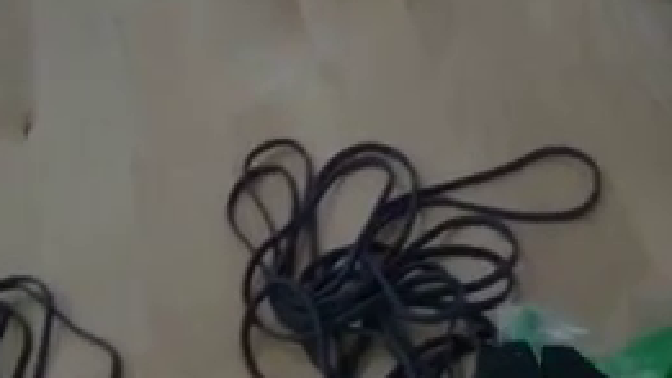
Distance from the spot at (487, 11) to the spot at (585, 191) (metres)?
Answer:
The estimated distance from the spot at (487, 11) to the spot at (585, 191) is 0.096 m.
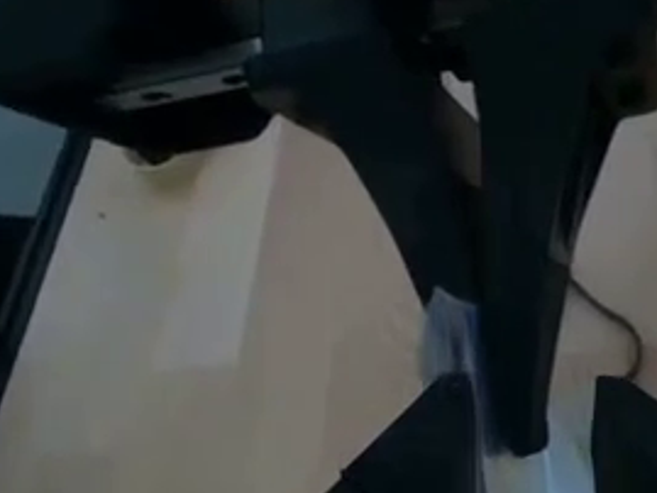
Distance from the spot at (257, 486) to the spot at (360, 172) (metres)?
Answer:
The estimated distance from the spot at (257, 486) to the spot at (360, 172) is 0.183 m.
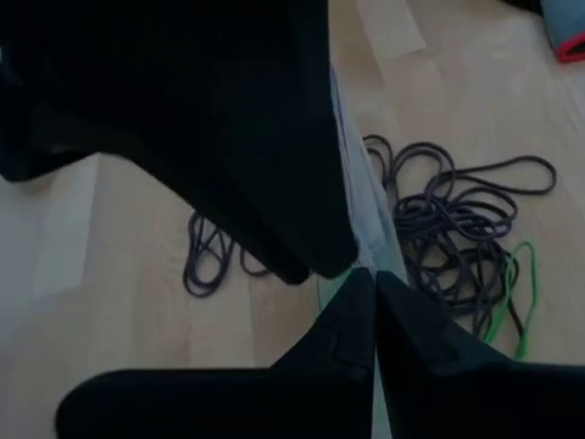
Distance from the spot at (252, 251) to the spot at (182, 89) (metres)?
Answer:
The estimated distance from the spot at (252, 251) to the spot at (182, 89) is 0.047 m.
